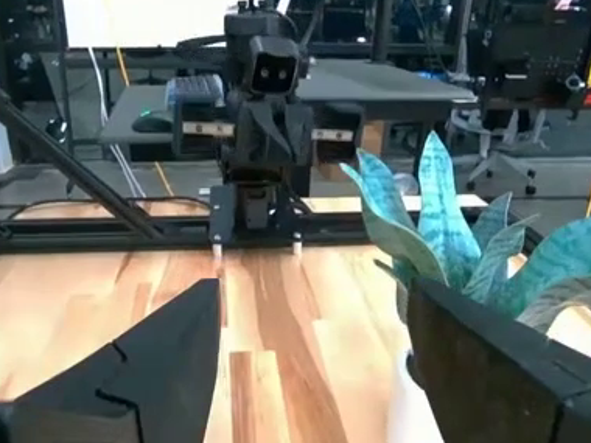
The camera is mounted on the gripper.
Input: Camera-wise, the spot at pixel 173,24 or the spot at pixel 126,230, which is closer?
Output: The spot at pixel 126,230
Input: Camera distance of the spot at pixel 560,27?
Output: 2164 millimeters
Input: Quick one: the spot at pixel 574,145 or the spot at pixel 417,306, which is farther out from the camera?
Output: The spot at pixel 574,145
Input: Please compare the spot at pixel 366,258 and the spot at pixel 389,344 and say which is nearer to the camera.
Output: The spot at pixel 389,344
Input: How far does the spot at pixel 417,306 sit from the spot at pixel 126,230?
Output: 629 millimeters
